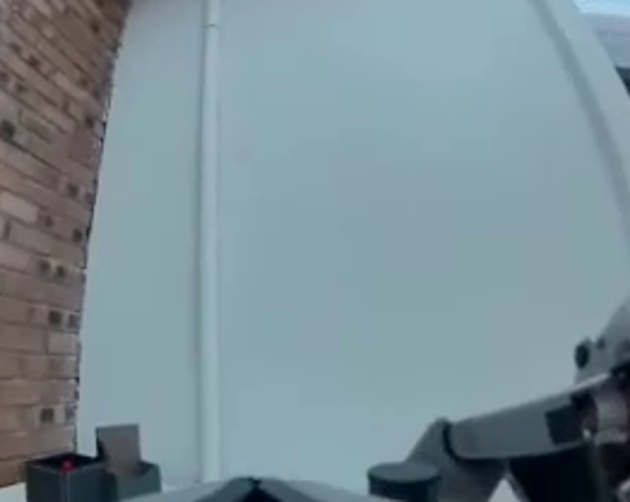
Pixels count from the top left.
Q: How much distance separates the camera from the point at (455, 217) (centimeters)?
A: The point at (455, 217) has a depth from the camera of 71.0 cm.
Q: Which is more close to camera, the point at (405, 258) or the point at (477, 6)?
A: Comparing how far the point at (405, 258) and the point at (477, 6) are from the camera, the nearer is the point at (405, 258).
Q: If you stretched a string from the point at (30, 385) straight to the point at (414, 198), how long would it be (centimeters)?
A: The vector from the point at (30, 385) to the point at (414, 198) has a length of 91.6 cm.
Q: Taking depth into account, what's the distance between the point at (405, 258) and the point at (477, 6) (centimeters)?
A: The point at (477, 6) lies at a distance from the point at (405, 258) of about 70.2 cm.
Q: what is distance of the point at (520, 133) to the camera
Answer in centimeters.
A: The depth of the point at (520, 133) is 72.9 cm.
